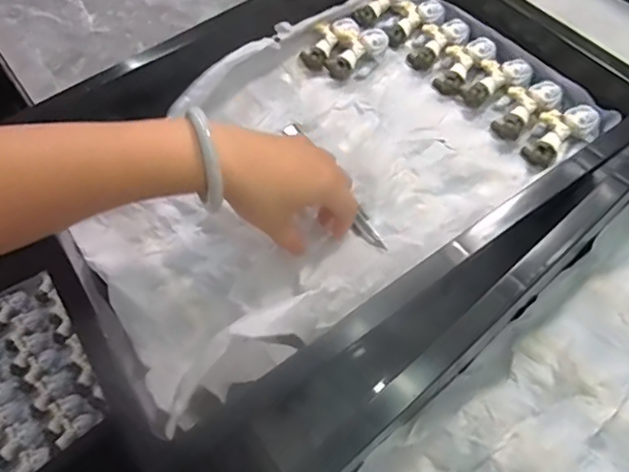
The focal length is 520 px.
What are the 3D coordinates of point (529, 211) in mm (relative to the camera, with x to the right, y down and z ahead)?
(144, -17, 356)

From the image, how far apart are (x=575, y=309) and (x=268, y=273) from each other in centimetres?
22.2

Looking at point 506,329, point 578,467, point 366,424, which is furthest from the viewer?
point 506,329

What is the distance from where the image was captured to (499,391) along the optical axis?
1.162 feet

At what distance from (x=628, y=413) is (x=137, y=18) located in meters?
0.602

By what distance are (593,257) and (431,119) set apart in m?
0.170

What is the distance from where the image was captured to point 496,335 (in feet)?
1.205

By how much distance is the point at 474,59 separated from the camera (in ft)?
1.565

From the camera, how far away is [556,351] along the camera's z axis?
0.369m

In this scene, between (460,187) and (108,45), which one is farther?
(108,45)

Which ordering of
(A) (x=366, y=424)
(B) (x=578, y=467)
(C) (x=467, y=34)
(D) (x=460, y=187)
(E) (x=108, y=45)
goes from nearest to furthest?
(A) (x=366, y=424), (B) (x=578, y=467), (D) (x=460, y=187), (C) (x=467, y=34), (E) (x=108, y=45)

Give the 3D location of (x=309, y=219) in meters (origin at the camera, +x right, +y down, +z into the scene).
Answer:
(-0.005, -0.014, 0.432)

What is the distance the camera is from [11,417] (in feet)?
2.249

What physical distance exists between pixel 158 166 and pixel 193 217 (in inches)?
5.28

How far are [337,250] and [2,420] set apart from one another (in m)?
0.558

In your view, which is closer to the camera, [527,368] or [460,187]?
[527,368]

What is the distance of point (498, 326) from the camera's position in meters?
0.370

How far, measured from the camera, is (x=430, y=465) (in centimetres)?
33.6

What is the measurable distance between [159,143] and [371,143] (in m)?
0.206

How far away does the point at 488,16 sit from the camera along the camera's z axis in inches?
20.29

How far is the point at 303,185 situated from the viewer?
34.4cm

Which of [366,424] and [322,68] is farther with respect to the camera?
[322,68]

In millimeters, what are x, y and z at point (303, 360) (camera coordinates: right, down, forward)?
(-7, 73, 313)
